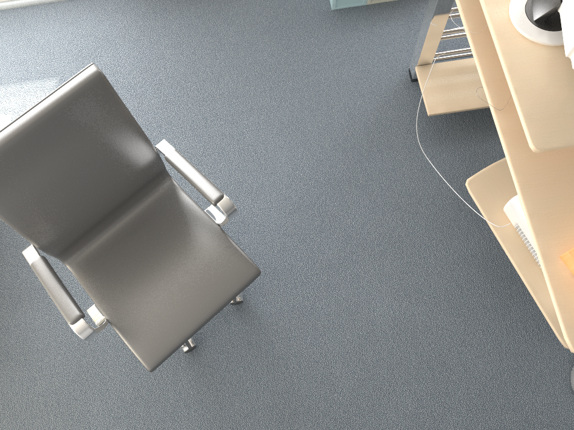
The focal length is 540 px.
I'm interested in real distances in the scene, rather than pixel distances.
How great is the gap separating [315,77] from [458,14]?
727mm

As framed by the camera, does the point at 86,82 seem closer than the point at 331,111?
Yes

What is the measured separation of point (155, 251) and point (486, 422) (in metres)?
1.44

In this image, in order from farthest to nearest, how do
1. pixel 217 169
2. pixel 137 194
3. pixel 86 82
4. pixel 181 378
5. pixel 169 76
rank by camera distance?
pixel 169 76
pixel 217 169
pixel 181 378
pixel 137 194
pixel 86 82

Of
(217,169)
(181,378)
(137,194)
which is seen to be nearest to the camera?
(137,194)

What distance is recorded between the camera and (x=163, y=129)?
8.59 feet

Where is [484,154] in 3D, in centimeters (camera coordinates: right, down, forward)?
(92, -28, 251)

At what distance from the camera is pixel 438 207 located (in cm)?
243

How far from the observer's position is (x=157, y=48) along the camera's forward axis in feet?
9.14

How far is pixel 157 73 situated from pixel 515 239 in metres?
1.85

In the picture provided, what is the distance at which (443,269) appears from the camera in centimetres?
233

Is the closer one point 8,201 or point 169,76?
point 8,201

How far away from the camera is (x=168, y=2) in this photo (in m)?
2.89

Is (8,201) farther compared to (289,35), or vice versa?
(289,35)

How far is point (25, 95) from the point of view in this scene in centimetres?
271

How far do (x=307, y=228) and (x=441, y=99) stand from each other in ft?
2.78

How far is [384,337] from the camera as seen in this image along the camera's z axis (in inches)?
88.1

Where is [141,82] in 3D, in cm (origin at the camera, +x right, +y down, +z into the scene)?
(-73, -67, 272)

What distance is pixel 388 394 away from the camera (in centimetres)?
216

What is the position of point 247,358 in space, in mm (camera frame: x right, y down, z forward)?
(-163, 594, 2228)

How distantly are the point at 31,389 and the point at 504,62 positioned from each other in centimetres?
216

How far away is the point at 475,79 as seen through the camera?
2498 millimetres

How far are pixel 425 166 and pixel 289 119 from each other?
684mm
